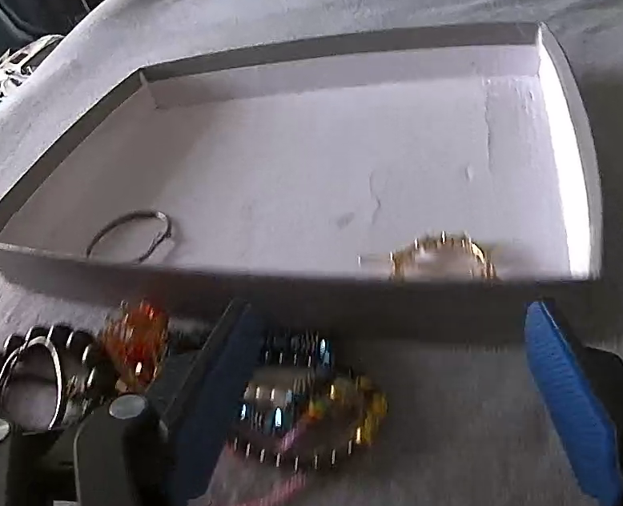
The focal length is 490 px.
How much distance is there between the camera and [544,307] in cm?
10.2

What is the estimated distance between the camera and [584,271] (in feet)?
0.436

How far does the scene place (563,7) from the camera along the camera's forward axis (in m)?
0.343

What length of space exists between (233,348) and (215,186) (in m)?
0.175

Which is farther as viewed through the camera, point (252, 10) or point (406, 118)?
point (252, 10)

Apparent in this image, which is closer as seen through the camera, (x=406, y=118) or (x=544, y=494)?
(x=544, y=494)

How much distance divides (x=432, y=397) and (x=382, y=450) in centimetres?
2.4

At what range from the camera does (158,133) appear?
33.2 centimetres

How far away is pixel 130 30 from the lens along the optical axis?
57.7 cm

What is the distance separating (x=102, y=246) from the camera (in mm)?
251

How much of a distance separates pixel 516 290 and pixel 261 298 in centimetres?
8.2

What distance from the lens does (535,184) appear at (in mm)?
199

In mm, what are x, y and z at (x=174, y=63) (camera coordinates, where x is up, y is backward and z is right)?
(134, -333, -104)

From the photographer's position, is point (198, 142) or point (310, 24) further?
point (310, 24)

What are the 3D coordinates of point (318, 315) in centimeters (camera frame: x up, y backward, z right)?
(-2.1, -16.3, 0.2)

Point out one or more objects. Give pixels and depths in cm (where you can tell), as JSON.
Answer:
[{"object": "gold round hair clip", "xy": [442, 252], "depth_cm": 18.3}, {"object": "shallow white tray", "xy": [583, 158], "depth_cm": 15.8}, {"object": "black bead bracelet", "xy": [34, 383]}, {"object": "thin silver ring", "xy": [130, 234]}]

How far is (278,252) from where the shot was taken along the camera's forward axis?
0.706 feet

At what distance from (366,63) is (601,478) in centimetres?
27.3
